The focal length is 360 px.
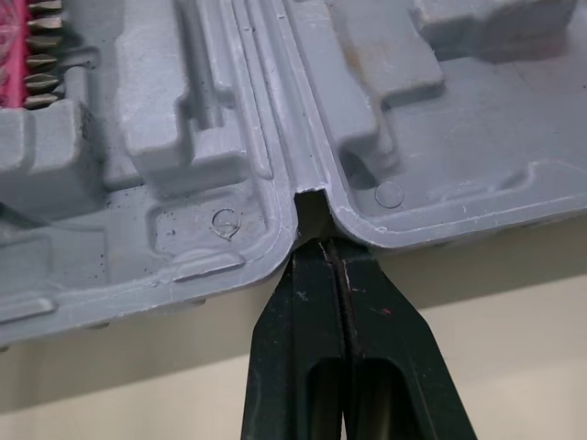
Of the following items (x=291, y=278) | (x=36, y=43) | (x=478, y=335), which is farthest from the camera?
(x=36, y=43)

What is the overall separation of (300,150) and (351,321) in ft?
0.146

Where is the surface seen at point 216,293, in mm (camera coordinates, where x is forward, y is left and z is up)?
(77, 17, -16)

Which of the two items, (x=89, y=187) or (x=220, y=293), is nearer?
(x=220, y=293)

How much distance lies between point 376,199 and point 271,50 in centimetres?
5.1

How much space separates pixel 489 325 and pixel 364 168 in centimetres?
5.5

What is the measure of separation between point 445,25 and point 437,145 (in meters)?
0.039

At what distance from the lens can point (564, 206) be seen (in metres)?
0.083

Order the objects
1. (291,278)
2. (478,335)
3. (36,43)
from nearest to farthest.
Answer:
(291,278) < (478,335) < (36,43)

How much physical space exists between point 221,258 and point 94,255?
0.150 ft

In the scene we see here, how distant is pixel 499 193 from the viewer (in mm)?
84

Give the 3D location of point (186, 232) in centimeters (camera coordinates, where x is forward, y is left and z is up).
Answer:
(10.1, 3.0, -0.4)

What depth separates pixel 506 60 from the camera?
12.0 cm

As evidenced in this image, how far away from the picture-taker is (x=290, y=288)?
0.071 metres

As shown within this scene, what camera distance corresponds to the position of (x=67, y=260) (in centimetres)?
10.0

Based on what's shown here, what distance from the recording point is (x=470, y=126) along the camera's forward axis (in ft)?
0.368

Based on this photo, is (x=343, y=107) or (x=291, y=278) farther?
(x=343, y=107)

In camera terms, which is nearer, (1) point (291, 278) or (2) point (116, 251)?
(1) point (291, 278)

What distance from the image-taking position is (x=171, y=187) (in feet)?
0.339

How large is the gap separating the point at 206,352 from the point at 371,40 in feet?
0.351

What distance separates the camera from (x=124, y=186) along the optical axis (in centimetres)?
10.6

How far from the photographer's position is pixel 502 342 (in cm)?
9.5

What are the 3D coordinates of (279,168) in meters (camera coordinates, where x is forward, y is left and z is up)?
(0.087, 0.004, 0.012)
